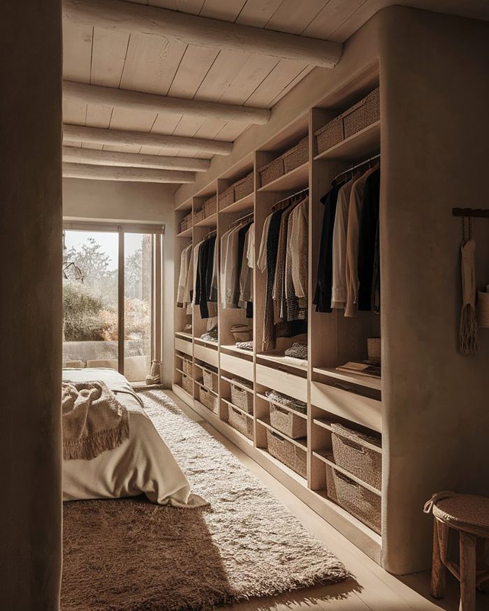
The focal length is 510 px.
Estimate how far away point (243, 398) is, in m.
4.008
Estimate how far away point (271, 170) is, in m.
3.510
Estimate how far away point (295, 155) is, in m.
3.115
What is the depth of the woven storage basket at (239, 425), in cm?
405.5
